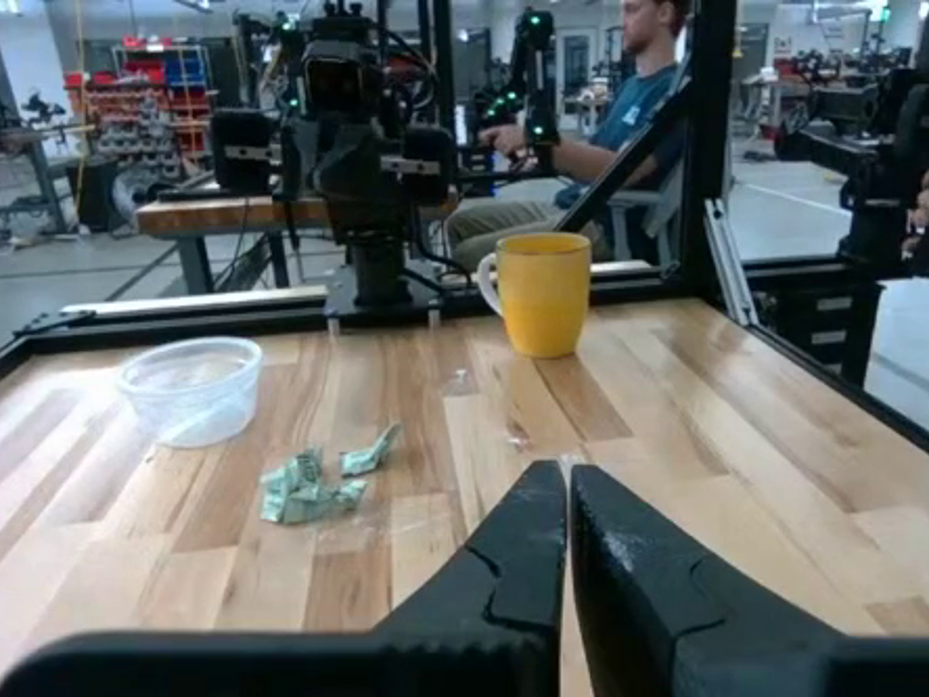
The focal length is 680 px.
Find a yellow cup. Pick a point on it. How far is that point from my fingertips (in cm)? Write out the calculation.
Where the fingertips would meet: at (574, 502), depth ≈ 11.0 cm
Yellow cup: at (540, 260), depth ≈ 58.8 cm
Ahead = object depth − fingertip depth = 58.8 − 11.0 = 47.8 cm
Right of the fingertips ≈ 1.5 cm
Down from the fingertips ≈ -12.6 cm
Distance = √(ahead² + right² + down²) = √(47.8² + 1.5² + (-12.6)²) = 49.5 cm
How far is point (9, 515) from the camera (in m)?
0.427
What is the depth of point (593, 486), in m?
0.097
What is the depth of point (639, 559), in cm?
7.4
